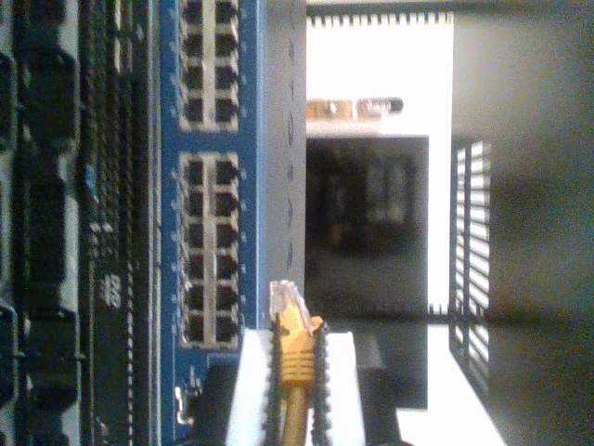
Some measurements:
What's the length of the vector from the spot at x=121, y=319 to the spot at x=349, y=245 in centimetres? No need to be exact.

71 centimetres.

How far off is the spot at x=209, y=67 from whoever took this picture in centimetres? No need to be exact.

25 centimetres.

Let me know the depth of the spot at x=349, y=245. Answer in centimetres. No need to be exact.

94 centimetres.

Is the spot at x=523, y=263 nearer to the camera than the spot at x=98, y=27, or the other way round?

The spot at x=98, y=27.

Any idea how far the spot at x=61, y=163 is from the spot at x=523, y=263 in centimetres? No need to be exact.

29 centimetres.

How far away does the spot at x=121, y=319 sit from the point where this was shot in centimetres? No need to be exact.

25 centimetres.

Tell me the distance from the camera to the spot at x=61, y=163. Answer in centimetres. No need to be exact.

24 centimetres.

